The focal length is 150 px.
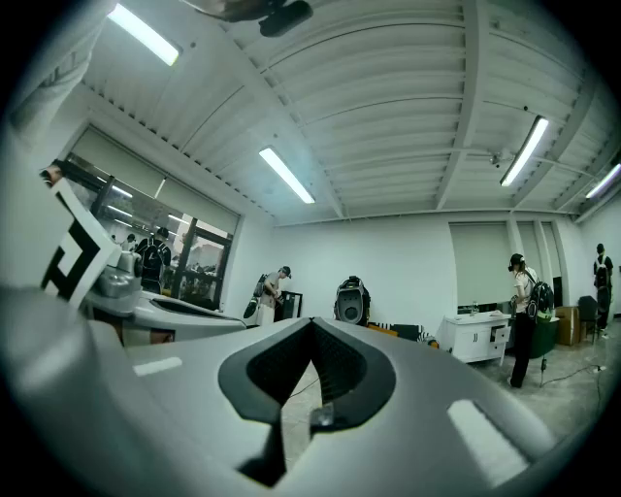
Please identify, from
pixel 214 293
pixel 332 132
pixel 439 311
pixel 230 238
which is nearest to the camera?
pixel 332 132

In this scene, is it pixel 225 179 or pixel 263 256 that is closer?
pixel 225 179

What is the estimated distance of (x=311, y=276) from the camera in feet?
9.996

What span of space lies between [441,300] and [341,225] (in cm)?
235.5

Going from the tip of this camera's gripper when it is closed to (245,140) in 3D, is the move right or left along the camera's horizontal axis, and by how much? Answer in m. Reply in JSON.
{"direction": "left", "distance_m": 0.885}

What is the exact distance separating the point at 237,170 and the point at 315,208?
1.725 meters

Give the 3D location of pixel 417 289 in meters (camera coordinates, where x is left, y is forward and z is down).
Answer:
(-1.756, 2.101, 0.729)

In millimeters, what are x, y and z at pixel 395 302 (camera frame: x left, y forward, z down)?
(-1399, 2209, 952)

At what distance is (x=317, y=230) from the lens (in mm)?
3337

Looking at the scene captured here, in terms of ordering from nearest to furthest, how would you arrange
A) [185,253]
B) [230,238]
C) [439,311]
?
[439,311] < [185,253] < [230,238]

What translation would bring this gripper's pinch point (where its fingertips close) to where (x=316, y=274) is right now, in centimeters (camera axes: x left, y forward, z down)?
(-8.8, 290.6, 52.8)

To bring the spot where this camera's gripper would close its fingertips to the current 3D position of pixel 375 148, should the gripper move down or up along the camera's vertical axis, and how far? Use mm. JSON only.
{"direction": "up", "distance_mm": 1265}

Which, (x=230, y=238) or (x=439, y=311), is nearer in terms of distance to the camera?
(x=439, y=311)

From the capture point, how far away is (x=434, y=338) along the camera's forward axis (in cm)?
139.2

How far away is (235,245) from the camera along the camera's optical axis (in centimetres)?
292.7

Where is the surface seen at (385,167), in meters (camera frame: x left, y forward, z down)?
(-1.026, 1.800, -1.114)

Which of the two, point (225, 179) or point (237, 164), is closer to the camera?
point (237, 164)

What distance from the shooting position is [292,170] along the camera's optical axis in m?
1.666

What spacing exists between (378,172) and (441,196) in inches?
44.17

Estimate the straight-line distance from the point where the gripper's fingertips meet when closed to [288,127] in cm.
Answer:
180.8

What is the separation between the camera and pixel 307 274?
3108mm

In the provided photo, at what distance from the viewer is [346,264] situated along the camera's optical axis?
2804mm

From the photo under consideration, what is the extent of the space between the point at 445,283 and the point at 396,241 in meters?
1.149

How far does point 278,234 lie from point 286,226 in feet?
0.964

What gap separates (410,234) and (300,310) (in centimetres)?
261.7

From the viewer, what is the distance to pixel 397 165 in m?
1.717

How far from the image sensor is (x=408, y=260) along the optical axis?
231.4 centimetres
